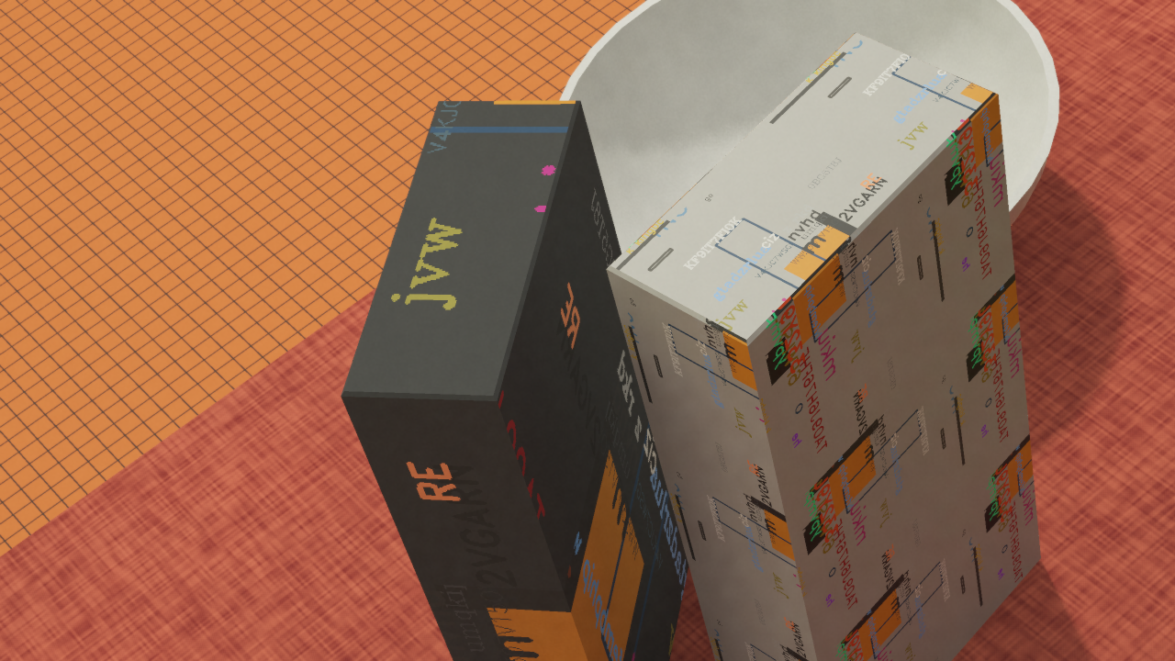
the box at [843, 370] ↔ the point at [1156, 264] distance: 0.22 metres.
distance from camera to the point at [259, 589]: 0.69 metres.
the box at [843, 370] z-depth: 0.52 metres.
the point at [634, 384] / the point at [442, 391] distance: 0.11 metres.
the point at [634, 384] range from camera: 0.60 metres.
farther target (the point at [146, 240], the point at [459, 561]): The point at [146, 240].
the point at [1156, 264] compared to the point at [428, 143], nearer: The point at [428, 143].
